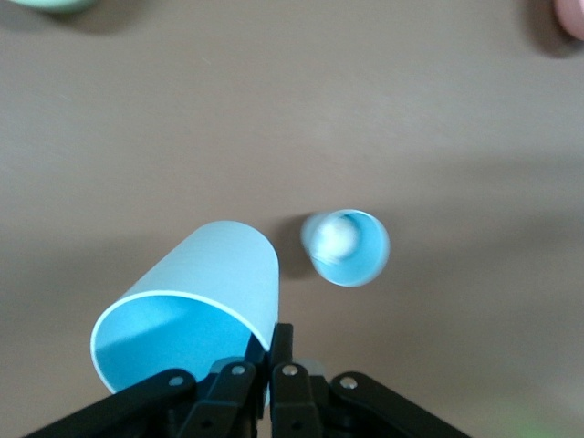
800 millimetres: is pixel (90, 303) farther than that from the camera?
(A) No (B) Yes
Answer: (A) No
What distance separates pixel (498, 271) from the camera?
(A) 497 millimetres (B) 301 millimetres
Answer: (A) 497 millimetres
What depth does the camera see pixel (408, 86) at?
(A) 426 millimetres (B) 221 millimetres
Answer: (A) 426 millimetres
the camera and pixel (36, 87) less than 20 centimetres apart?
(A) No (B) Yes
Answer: (A) No
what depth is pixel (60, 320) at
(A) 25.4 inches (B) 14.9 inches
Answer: (B) 14.9 inches
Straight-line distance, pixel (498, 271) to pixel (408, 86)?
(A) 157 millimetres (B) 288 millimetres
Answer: (B) 288 millimetres
